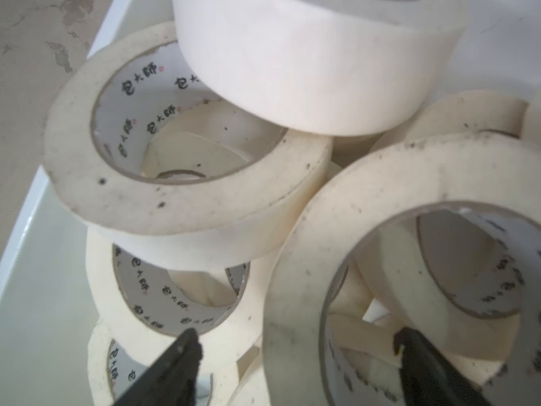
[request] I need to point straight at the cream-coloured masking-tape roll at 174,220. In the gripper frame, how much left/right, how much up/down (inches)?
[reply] 1.6 in left, 1.7 in up
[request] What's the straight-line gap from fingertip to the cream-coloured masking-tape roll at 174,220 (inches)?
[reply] around 2.4 in
